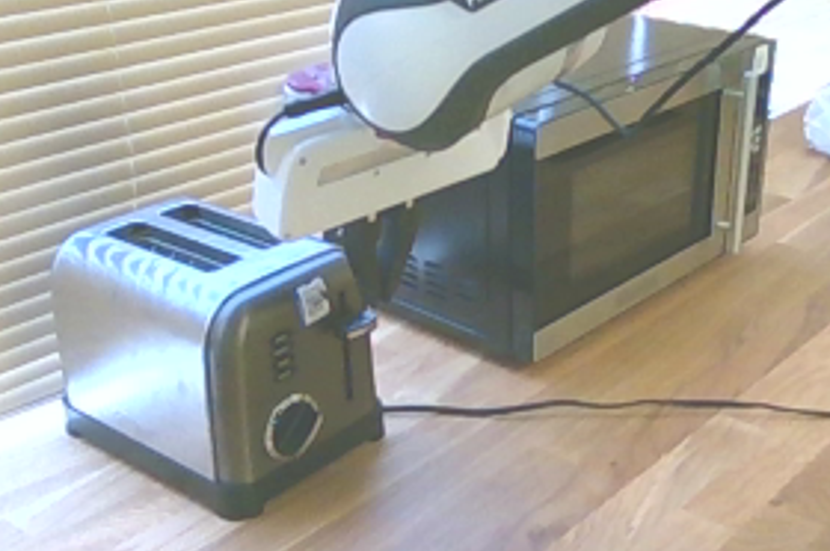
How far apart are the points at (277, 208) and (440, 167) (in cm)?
13.3
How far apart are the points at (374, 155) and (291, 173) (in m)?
0.068
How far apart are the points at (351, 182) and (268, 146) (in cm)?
6.8
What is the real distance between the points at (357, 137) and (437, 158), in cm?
8.1
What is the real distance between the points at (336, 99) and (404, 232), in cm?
13.9
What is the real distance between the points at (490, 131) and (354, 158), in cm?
11.9
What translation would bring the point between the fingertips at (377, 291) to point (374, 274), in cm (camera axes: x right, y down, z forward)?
0.1, -1.2, -3.2
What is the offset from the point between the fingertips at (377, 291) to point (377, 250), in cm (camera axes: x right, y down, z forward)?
0.4, -2.8, -4.6
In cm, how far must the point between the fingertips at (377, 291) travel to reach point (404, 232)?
6.1
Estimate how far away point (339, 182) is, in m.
0.796
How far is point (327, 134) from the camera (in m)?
0.767
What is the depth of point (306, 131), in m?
0.764
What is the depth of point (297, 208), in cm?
78.5
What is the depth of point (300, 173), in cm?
76.8
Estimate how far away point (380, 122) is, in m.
0.641
